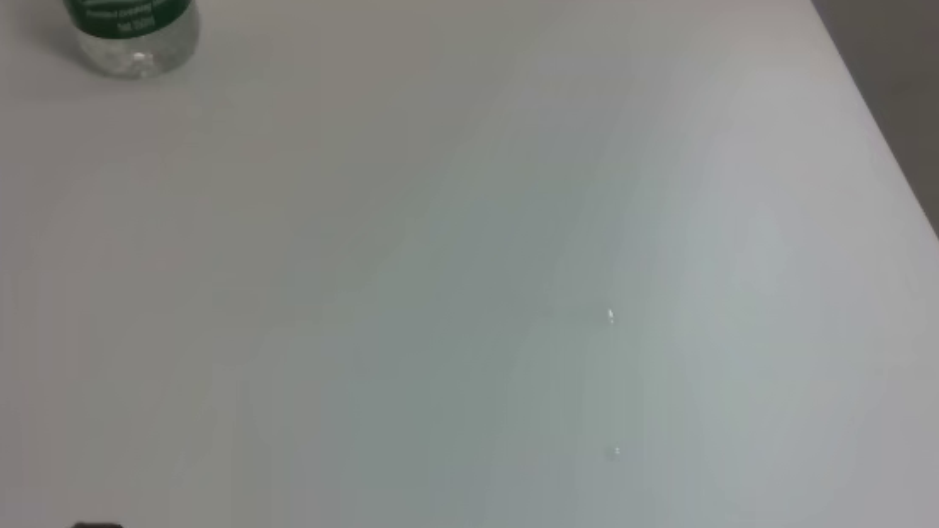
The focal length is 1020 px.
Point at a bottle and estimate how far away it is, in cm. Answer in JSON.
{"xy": [119, 7], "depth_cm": 47.9}
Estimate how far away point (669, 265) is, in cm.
45.2
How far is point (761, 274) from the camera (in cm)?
45.2
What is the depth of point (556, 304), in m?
0.437
